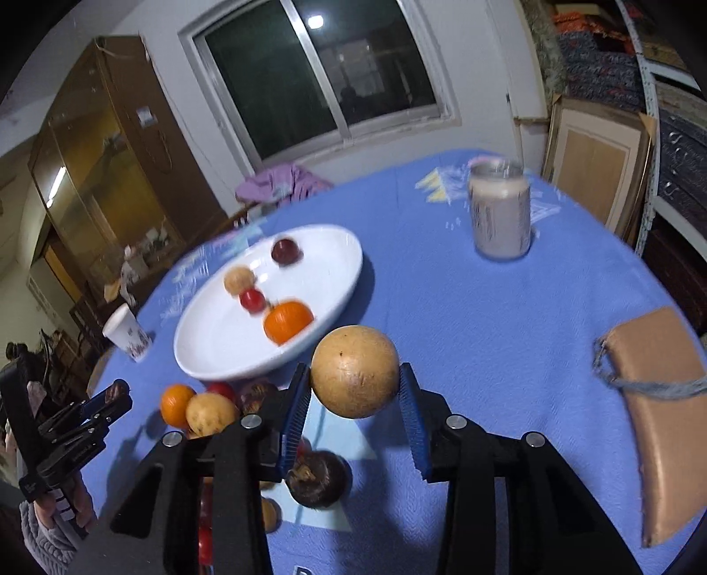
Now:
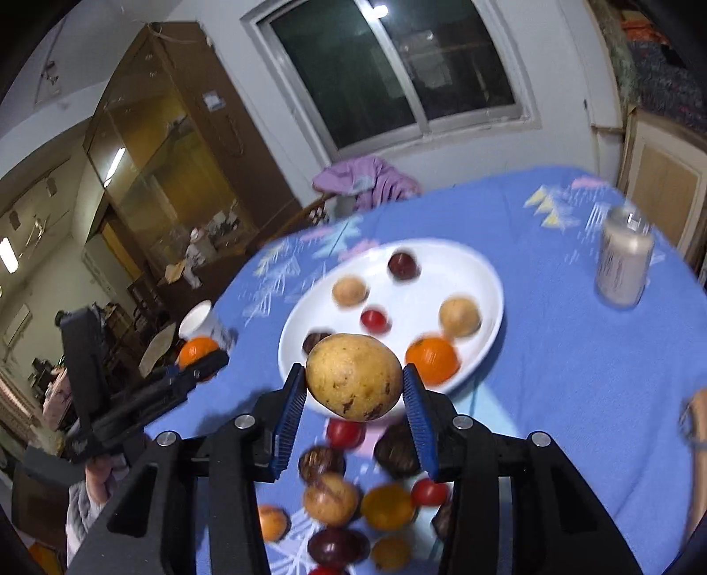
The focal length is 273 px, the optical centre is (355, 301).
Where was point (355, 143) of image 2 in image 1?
[279, 152]
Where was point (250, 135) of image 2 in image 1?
[179, 149]
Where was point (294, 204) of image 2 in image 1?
[220, 216]
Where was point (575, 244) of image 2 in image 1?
[459, 212]
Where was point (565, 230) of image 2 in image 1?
[451, 202]
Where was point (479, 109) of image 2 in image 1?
[399, 110]
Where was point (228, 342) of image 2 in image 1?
[145, 341]
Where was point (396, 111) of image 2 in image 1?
[318, 118]
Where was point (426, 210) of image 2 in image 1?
[322, 204]
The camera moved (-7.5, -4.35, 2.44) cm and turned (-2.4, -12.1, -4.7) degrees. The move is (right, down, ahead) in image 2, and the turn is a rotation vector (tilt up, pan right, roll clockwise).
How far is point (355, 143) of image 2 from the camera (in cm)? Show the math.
In image 1: (279, 152)
Lens distortion: too large to triangulate
Depth ~ 133.4 cm
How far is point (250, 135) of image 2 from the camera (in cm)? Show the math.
In image 1: (179, 149)
Lens distortion: too large to triangulate
Depth ~ 116.1 cm
